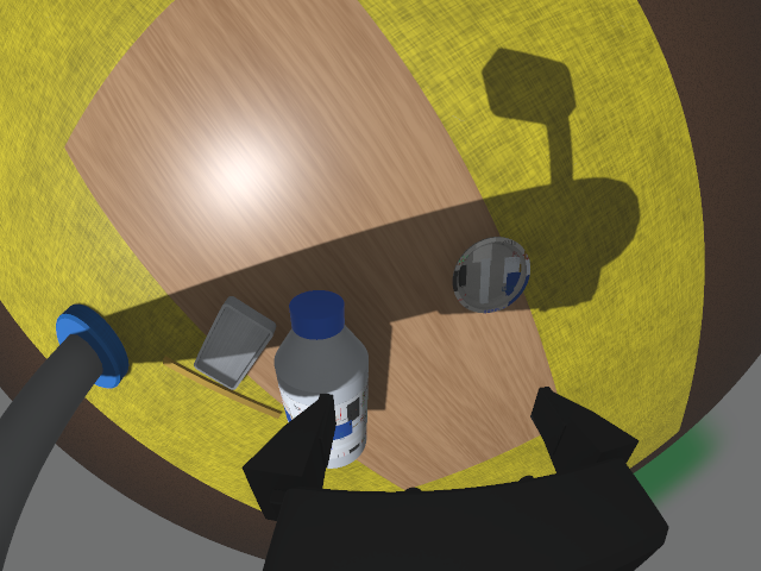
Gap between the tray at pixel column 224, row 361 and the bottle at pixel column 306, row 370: 1.1 centimeters
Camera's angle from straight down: 28°
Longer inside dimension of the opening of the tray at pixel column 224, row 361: 7.3 centimeters
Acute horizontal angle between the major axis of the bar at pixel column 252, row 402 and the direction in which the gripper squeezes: 32°
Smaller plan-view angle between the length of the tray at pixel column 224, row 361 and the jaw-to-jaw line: 51°
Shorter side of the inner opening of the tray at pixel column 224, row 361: 3.5 centimeters
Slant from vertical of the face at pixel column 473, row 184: 87°
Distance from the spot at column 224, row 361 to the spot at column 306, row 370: 10.3 centimeters
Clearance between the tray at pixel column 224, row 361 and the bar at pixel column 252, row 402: 1.4 centimeters
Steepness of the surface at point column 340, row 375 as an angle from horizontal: 45°
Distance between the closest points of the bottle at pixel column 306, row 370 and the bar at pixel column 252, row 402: 2.5 centimeters
